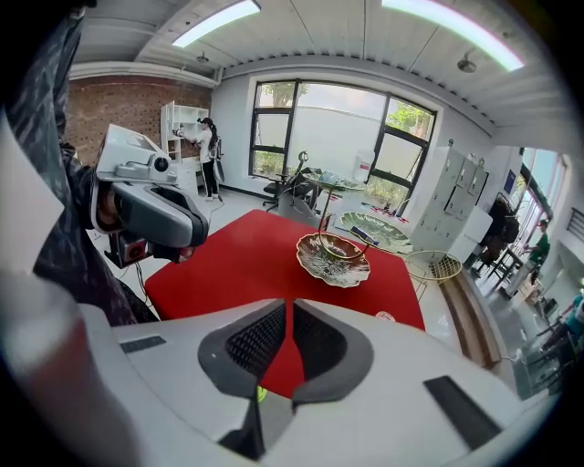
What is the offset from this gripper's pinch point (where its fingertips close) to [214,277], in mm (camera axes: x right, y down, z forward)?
(-214, 84, 260)

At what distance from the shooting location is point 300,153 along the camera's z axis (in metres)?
2.12

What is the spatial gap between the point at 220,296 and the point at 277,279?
0.17 meters

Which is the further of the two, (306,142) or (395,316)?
(306,142)

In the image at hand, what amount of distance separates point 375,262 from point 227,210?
2.55 metres

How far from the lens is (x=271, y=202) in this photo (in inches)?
115.15

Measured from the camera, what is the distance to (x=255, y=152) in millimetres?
3073

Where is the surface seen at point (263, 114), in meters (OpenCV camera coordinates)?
(-0.609, -2.678, 2.572)

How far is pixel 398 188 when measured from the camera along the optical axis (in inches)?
90.50

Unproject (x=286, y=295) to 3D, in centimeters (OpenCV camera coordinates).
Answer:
(-0.8, 17.6, 36.1)

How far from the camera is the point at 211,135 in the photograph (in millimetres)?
2148

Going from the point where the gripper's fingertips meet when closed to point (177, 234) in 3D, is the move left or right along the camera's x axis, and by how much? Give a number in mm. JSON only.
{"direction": "left", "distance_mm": 72}

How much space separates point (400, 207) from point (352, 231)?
2.79 metres

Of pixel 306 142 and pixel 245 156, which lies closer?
pixel 306 142

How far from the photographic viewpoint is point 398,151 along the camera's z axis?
2012 mm

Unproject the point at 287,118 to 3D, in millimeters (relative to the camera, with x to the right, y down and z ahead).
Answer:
(-42, -2416, 2456)

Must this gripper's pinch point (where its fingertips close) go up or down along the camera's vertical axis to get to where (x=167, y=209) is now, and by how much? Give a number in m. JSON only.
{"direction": "up", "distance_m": 0.069}

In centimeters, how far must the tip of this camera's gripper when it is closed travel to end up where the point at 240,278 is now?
32.0

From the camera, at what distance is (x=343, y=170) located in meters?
2.58

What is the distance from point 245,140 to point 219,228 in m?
2.21

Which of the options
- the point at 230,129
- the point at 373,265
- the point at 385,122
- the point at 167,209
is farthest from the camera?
the point at 230,129

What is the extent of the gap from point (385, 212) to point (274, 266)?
8.642 feet

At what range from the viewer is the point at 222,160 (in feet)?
10.09

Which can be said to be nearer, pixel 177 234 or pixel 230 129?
pixel 177 234

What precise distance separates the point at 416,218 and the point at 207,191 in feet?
13.06

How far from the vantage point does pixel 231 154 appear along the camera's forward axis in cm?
293.8

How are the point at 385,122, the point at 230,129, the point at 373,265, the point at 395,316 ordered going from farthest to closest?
the point at 230,129 → the point at 385,122 → the point at 373,265 → the point at 395,316
